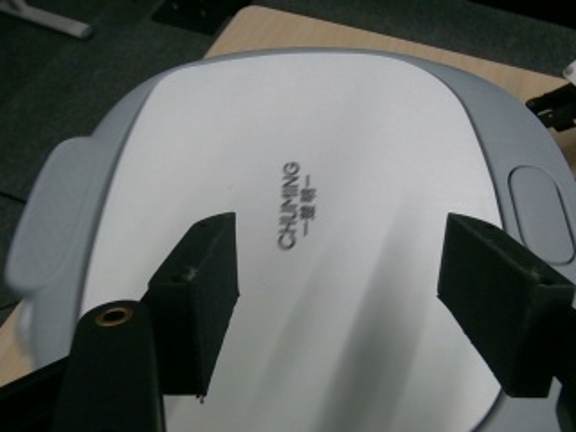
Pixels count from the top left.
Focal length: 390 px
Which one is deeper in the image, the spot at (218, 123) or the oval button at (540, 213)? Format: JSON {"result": "spot at (218, 123)"}
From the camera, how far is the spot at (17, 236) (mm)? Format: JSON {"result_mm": 153}
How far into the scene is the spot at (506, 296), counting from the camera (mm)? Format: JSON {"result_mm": 73}
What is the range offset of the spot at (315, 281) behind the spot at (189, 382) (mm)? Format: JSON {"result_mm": 64}
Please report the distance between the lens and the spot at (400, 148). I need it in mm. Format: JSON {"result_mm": 159}
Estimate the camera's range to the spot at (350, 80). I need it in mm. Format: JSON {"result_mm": 180}
